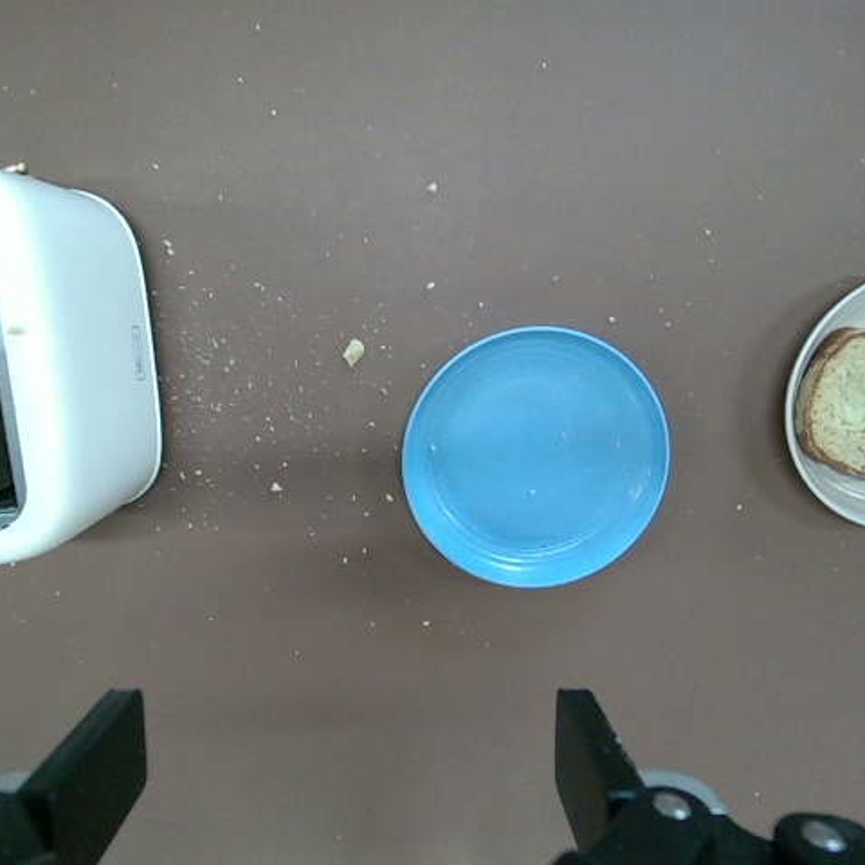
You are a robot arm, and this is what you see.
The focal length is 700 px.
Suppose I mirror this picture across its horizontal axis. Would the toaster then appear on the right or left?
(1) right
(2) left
2
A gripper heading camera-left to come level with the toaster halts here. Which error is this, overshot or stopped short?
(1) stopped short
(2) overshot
1
